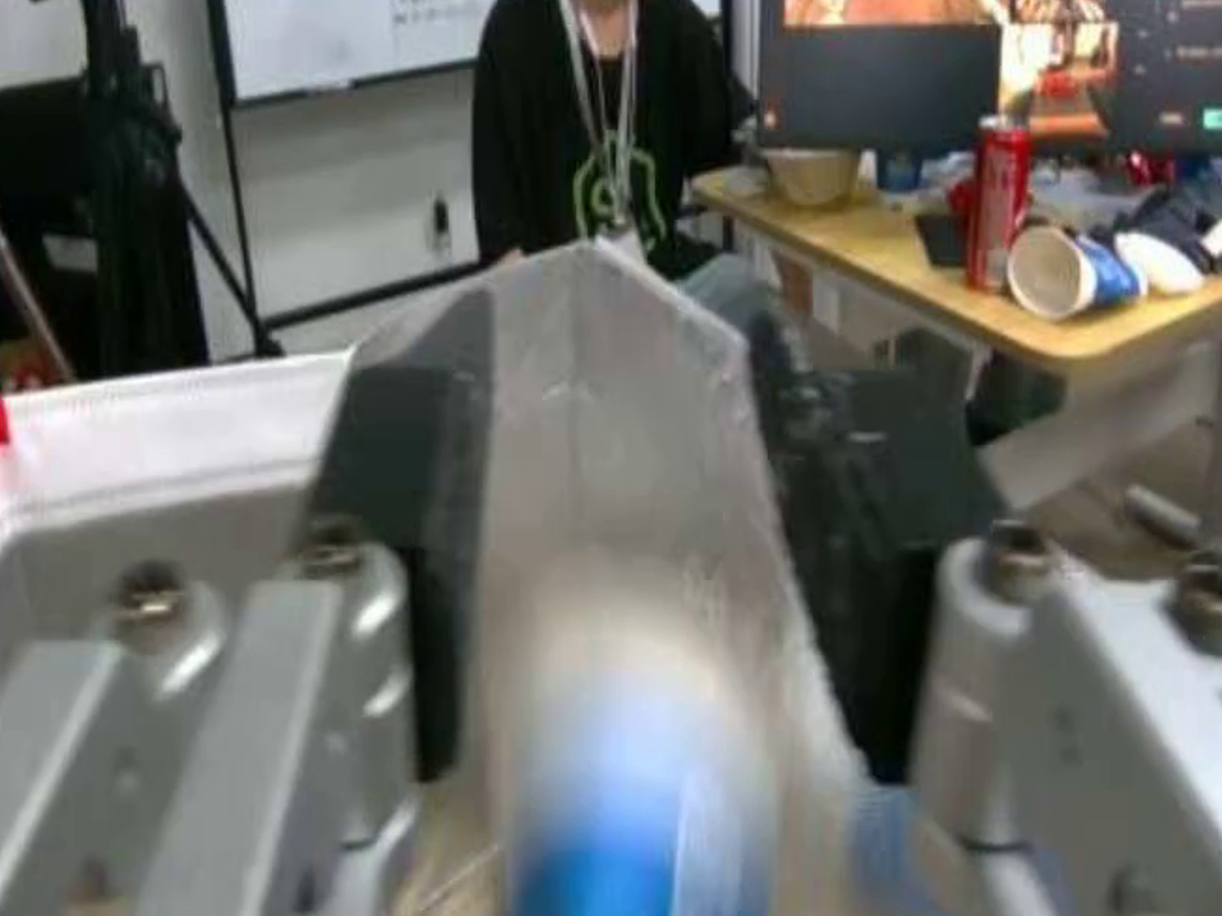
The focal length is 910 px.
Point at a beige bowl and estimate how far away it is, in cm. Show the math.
Location: (808, 181)
Opposite edges: (771, 177), (854, 179)
Size in the image = √((854 - 771)² + (179 - 177)²) = 83 px
Real size ≈ 12.7 cm
Distance = focal length × real size / size in the image = 910 × 12.7 / 83 = 139.2 cm
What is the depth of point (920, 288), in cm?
113.5
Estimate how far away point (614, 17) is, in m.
1.63
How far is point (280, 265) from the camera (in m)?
2.56
